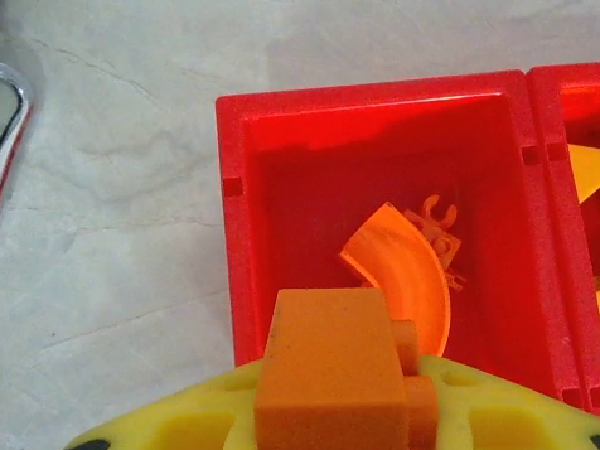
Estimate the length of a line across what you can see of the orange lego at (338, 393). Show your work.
Physical span ~ 2.5 cm
Edges: (257, 393), (435, 393)
Span in the image = 435 - 257 = 178 px
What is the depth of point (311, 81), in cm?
26.9
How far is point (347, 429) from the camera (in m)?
0.063
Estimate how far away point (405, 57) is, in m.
0.273
